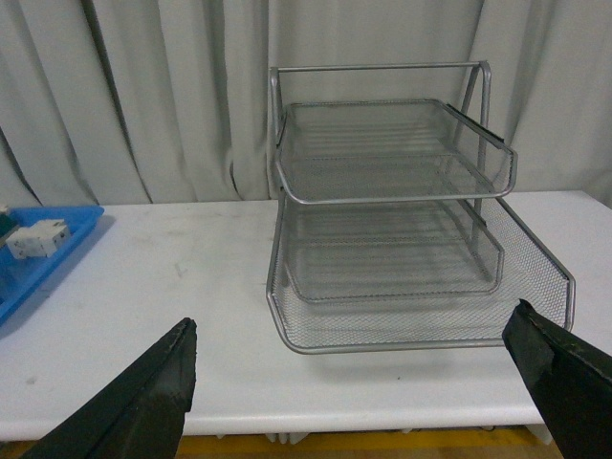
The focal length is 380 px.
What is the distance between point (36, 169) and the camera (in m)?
0.717

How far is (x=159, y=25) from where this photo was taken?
59.4cm

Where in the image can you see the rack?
(402, 192)

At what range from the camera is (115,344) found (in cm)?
45.6

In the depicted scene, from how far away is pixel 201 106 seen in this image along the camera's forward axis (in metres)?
0.639

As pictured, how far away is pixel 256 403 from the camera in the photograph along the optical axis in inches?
15.13

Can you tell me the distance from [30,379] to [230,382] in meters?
0.224

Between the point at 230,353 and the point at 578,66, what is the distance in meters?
0.695

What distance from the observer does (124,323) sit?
19.16 inches

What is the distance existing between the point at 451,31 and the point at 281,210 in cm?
44.4

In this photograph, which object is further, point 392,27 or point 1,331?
point 392,27

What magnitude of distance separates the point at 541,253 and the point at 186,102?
0.563m

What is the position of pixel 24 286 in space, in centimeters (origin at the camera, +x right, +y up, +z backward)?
(-39.9, -7.4, -53.4)

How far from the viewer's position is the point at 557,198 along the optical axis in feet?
2.499

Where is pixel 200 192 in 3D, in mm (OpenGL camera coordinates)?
(-208, 81, -747)

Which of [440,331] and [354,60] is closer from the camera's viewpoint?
[440,331]

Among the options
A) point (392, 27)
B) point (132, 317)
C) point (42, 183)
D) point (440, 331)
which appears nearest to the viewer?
point (440, 331)

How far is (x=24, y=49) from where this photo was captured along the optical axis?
596 mm
